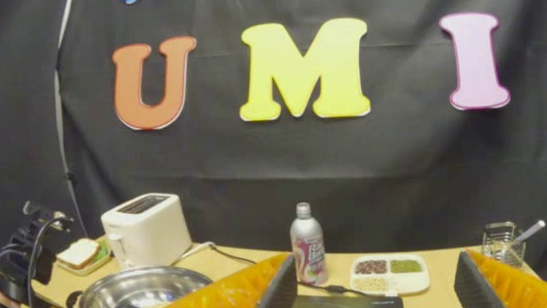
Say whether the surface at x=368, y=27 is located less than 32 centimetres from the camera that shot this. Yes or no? no
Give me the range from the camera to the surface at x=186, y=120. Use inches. approx. 36.6 inches
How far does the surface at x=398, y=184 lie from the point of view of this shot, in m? approx. 0.773 metres
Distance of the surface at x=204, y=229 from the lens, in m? approx. 0.967 metres
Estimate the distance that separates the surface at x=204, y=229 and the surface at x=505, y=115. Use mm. approx. 956 millimetres
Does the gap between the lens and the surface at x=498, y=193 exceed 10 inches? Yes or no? yes
